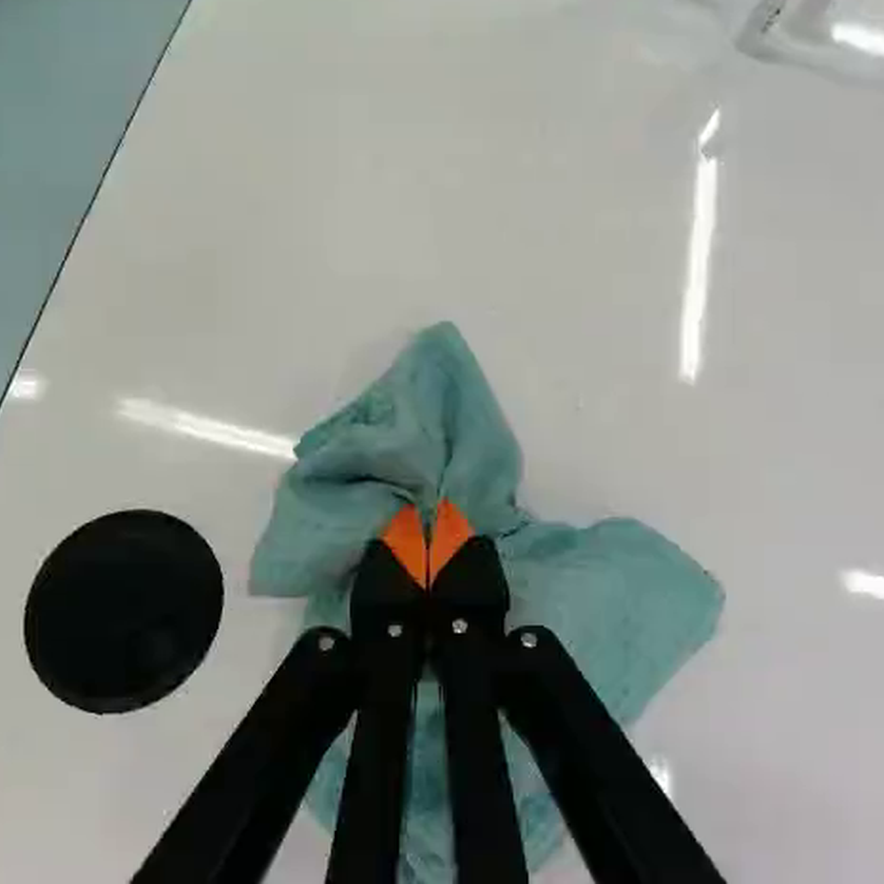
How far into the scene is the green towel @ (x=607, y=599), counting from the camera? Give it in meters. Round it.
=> roughly 0.20 m
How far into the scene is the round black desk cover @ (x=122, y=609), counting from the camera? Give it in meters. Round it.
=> roughly 0.21 m
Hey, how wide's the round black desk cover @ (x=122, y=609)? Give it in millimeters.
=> roughly 90 mm
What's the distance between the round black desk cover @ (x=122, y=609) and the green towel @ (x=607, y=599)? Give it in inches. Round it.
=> roughly 9 in
